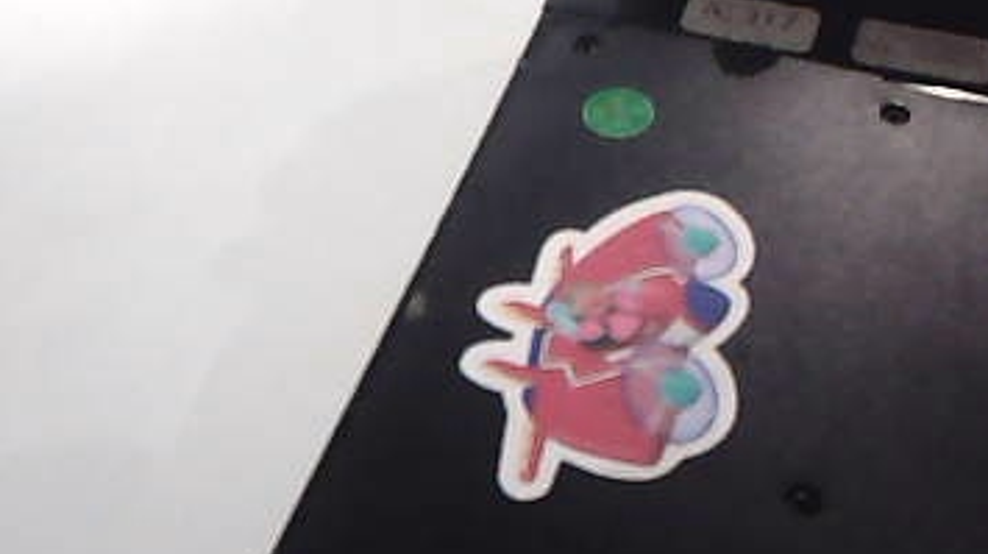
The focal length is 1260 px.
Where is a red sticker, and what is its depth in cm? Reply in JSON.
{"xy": [613, 380], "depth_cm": 15.2}
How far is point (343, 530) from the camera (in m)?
0.137
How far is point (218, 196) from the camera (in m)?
0.208
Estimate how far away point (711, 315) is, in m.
0.158
